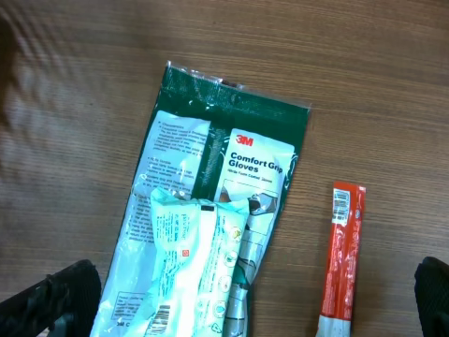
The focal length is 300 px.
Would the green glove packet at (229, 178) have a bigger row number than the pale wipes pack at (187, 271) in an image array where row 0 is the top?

no

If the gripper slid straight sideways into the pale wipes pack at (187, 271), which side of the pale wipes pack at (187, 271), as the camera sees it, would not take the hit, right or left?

left

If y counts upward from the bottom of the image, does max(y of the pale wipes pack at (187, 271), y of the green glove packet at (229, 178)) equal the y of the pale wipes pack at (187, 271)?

no

